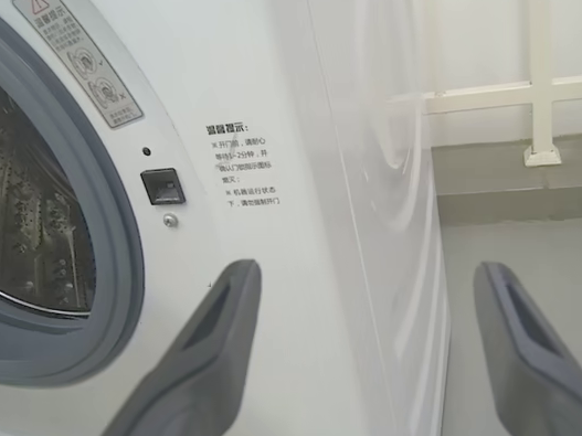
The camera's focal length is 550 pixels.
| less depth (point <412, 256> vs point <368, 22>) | Point <368, 22>. |
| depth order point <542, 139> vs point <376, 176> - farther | Point <542, 139>. |
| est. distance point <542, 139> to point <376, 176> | 93.5 centimetres. |
